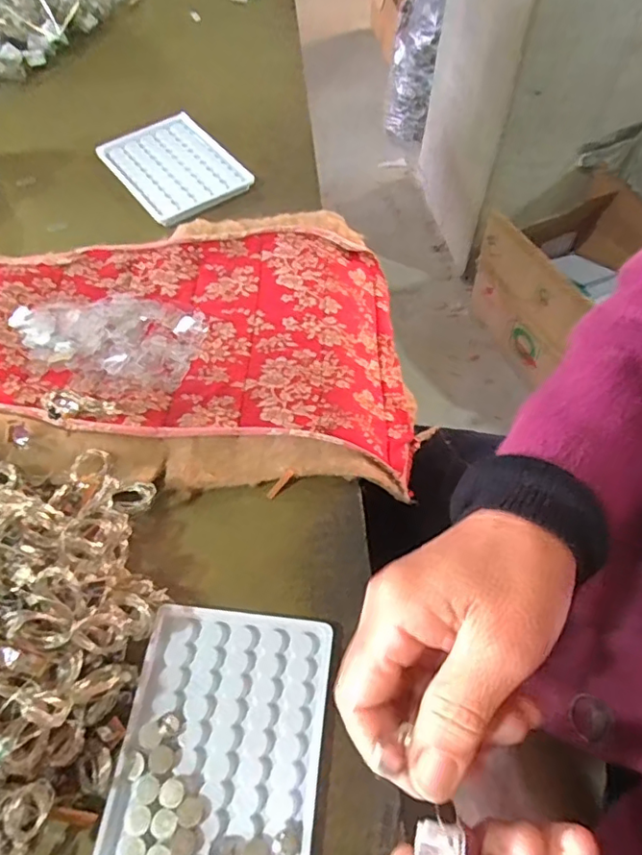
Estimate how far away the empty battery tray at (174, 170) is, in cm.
51.0
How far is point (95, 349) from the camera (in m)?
0.402
